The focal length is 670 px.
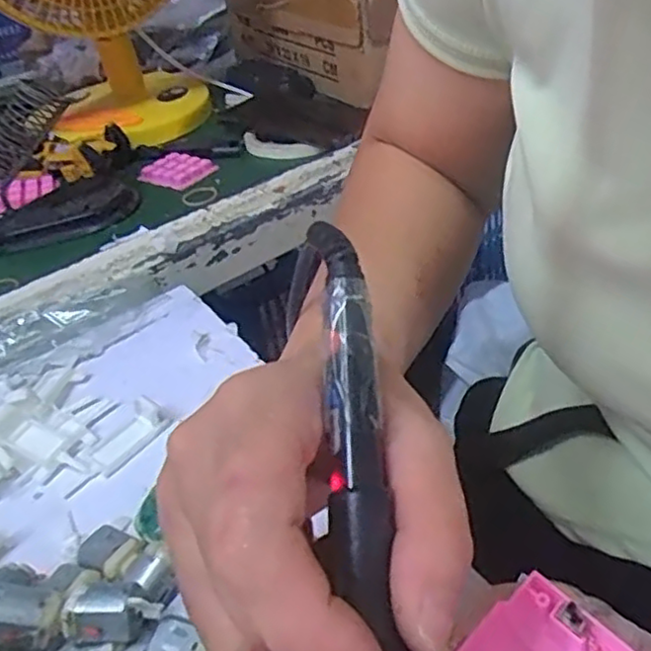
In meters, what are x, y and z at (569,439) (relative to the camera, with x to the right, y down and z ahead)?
(0.129, 0.059, 0.354)

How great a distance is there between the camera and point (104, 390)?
41.5cm

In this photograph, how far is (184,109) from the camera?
0.723 metres

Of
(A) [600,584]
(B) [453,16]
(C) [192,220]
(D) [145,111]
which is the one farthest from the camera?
(D) [145,111]

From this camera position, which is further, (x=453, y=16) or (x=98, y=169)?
(x=98, y=169)

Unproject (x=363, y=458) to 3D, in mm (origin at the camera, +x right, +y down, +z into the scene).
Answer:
(11, 35, 188)

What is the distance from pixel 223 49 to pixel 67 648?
0.770 m

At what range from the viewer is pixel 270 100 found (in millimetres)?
717

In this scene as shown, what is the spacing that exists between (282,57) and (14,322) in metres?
0.478

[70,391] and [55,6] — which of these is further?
[55,6]

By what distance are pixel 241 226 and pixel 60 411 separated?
194 mm

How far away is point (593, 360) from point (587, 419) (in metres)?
0.115

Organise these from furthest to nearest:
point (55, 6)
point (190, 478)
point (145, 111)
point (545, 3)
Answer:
point (145, 111)
point (55, 6)
point (545, 3)
point (190, 478)

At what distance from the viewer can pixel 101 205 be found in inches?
22.53

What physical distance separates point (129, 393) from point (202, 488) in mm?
242

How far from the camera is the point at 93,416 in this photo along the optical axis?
0.401 m

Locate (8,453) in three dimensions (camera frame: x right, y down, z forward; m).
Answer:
(-0.161, 0.063, 0.373)

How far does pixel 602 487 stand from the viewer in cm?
33.6

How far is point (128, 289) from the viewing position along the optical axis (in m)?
0.481

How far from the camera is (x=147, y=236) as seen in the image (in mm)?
517

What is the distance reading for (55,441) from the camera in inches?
15.13

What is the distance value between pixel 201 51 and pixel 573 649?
0.822 metres

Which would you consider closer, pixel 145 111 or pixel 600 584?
pixel 600 584
